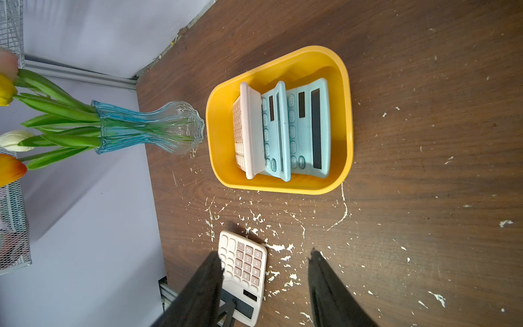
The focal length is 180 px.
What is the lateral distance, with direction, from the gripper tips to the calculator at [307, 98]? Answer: 6.0 cm right
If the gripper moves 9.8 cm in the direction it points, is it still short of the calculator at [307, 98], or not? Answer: yes
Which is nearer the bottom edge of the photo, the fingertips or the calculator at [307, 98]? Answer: the fingertips
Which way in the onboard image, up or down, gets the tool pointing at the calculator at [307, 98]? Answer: up
